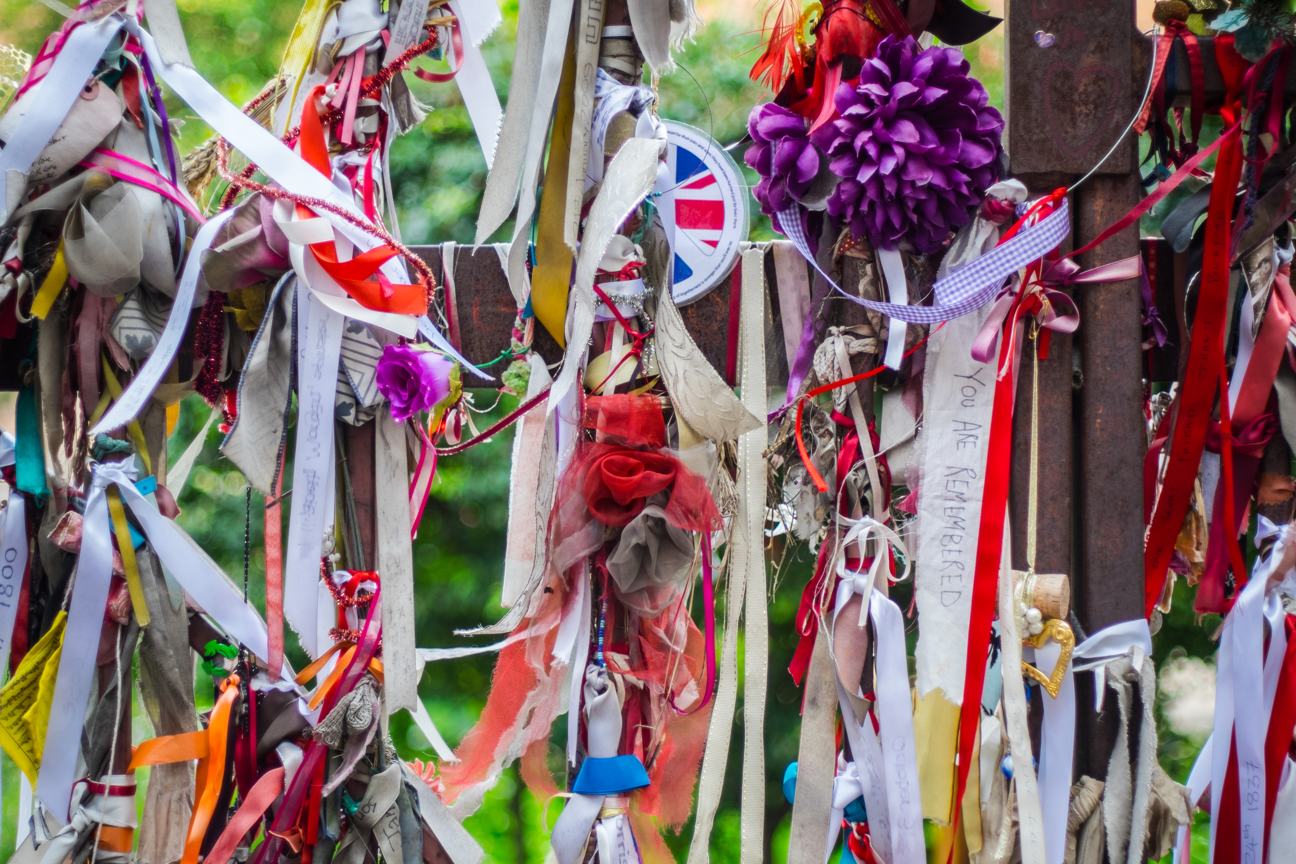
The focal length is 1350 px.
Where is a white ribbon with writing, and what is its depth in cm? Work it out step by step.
Location: (949, 499)
Edge pixels: (941, 689), (964, 316)
Span in pixels = sqrt((964 - 941)^2 + (689 - 316)^2) = 374 px
True span ≈ 22.9 cm
Depth = focal length * true span / span in pixels = 1350 * 22.9 / 374 = 82.7 cm
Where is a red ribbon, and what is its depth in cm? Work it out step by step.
Location: (993, 520)
Edge pixels: (957, 825), (1045, 198)
Span in pixels = sqrt((1045 - 957)^2 + (825 - 198)^2) = 633 px
True span ≈ 38.1 cm
Depth = focal length * true span / span in pixels = 1350 * 38.1 / 633 = 81.3 cm
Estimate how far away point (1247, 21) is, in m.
0.842
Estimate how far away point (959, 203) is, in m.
0.813
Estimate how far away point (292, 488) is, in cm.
84.5
